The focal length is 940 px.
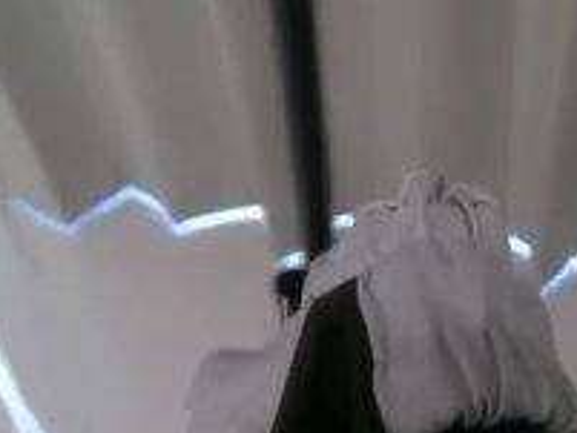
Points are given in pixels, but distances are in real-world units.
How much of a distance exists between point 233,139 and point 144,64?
170mm

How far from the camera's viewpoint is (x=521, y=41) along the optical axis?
4.002 ft

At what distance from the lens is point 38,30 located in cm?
138.2

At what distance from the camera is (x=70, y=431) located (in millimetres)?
1384

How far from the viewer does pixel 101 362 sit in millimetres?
1459

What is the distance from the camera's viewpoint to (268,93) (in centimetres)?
131.2

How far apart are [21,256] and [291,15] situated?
4.179ft

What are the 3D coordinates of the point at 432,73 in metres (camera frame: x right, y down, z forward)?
(0.192, -0.188, 1.275)

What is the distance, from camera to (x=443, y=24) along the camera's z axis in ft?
3.972

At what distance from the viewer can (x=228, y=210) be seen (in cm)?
159.9

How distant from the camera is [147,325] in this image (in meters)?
1.494

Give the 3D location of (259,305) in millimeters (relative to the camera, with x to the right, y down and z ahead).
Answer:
(-46, 144, 1476)

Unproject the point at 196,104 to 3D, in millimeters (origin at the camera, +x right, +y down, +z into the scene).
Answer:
(-136, -162, 1419)

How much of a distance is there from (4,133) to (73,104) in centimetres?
12.7

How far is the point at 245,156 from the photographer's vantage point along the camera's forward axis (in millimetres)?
1418

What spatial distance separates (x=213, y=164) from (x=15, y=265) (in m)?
0.394
